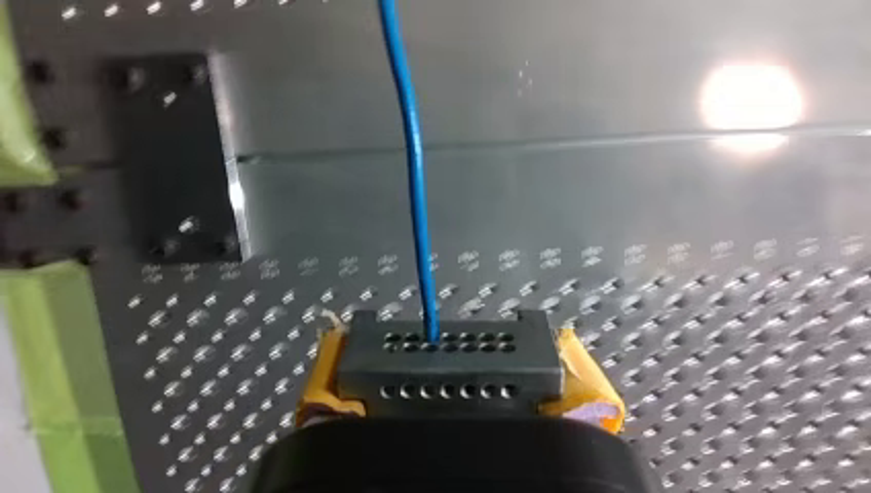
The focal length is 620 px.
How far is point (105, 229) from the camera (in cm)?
30.8
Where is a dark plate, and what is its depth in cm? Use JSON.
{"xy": [169, 155], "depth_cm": 29.4}
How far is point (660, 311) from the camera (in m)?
0.304
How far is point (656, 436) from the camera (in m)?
0.323
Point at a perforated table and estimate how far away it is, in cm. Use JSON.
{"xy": [666, 339], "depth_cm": 30.9}
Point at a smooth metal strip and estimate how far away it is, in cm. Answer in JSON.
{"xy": [533, 194], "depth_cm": 29.2}
